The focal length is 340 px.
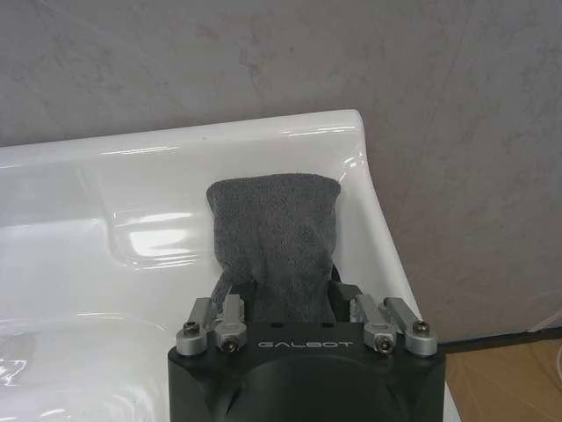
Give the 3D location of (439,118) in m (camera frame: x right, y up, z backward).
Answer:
(0.142, 0.084, -0.296)

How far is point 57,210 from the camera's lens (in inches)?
11.13

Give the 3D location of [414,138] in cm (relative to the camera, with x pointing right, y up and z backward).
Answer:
(12.6, 6.9, -31.1)

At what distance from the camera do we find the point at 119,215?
275mm

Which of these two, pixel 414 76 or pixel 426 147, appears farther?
pixel 426 147

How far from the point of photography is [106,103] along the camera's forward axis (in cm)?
24.4

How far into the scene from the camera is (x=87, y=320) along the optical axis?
9.84 inches

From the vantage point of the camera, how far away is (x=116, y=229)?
0.276 meters

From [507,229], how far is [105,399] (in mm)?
498

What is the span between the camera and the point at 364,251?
22.6 centimetres

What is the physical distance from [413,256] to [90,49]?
447 millimetres

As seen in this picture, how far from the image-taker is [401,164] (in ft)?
1.105

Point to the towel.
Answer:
[273, 235]

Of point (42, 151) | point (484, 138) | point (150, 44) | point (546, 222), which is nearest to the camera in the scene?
point (150, 44)

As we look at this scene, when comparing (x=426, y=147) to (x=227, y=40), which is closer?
(x=227, y=40)

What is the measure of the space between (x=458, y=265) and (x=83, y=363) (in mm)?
510

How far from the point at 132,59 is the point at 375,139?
20.5cm

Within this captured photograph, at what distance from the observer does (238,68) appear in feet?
0.776
